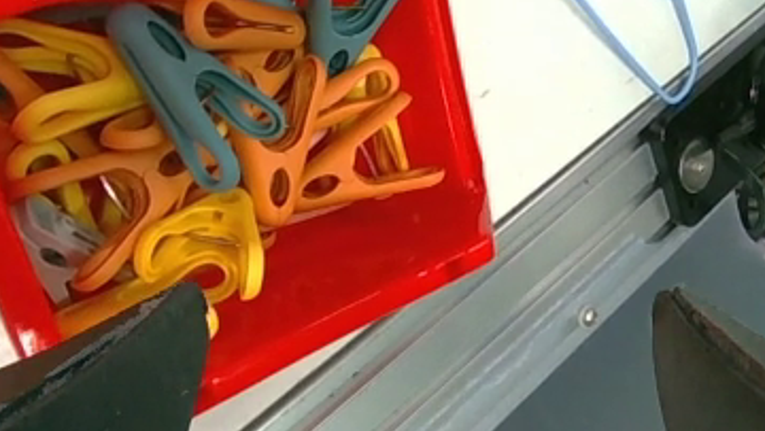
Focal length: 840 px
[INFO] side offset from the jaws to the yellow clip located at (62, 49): 10.8 centimeters to the left.
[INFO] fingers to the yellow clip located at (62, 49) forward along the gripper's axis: 9.8 centimeters.
